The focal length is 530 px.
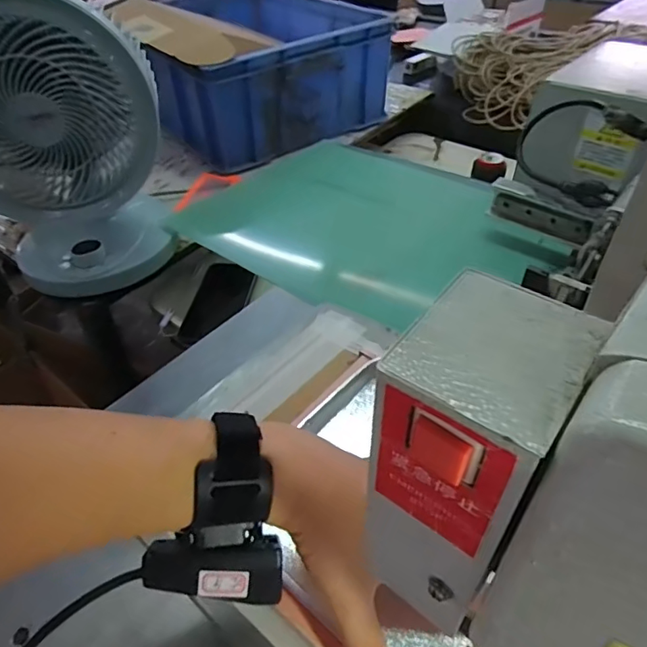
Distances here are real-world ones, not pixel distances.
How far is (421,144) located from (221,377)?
73.6cm

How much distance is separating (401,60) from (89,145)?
837 millimetres

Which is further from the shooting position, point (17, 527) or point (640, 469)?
point (17, 527)

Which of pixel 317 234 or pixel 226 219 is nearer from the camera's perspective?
pixel 226 219

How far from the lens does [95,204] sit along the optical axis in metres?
0.57

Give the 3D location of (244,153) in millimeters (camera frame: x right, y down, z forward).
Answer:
(-121, -260, 790)

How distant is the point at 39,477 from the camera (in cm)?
21.5

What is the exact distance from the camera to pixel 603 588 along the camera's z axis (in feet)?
0.40

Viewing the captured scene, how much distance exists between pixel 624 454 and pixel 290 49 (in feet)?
2.56

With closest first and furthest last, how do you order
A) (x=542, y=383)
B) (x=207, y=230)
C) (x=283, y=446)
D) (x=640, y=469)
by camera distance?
(x=640, y=469) < (x=542, y=383) < (x=283, y=446) < (x=207, y=230)

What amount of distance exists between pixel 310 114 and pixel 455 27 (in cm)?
50.4

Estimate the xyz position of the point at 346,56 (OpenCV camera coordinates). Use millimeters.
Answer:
(34, -409, 795)

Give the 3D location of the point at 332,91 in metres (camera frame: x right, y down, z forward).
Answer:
(0.013, -0.367, 0.819)

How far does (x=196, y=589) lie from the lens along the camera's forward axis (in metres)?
0.26

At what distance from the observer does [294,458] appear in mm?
259

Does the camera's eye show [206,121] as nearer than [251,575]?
No

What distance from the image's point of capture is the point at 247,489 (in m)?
0.25

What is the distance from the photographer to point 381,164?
0.75 metres

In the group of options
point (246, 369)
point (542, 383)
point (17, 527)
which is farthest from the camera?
point (246, 369)

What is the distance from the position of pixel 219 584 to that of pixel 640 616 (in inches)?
7.92

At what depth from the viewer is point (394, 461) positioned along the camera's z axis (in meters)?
0.16

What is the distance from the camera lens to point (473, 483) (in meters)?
0.14

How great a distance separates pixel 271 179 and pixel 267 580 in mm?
547
